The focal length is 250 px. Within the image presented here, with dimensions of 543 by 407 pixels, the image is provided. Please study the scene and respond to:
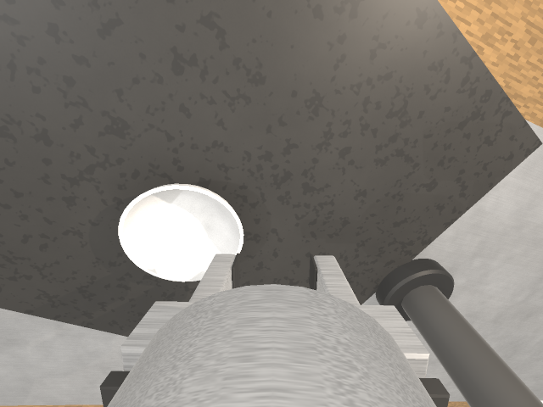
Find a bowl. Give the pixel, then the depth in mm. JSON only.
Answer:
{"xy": [179, 231], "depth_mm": 224}

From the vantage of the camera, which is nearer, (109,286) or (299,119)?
(299,119)

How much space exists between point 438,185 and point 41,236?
0.366 meters

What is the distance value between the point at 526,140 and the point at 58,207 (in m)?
0.418

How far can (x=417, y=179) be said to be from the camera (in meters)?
0.238

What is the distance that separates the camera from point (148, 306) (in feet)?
0.886

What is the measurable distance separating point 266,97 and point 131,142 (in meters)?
0.106

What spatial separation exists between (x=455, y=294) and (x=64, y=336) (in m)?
0.490

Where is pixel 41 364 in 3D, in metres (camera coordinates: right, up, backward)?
(-0.273, -0.190, -0.294)

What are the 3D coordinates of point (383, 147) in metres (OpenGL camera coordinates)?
(0.098, 0.048, -0.216)

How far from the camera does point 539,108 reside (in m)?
1.151

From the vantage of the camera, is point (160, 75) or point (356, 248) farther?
point (356, 248)

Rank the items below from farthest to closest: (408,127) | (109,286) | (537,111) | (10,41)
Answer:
(537,111) > (109,286) > (408,127) > (10,41)

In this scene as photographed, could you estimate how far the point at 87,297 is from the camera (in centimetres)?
25.2

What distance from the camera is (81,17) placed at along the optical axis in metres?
0.147

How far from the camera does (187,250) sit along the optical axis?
0.758ft

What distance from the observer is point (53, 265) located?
0.748ft

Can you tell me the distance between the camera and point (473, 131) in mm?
221
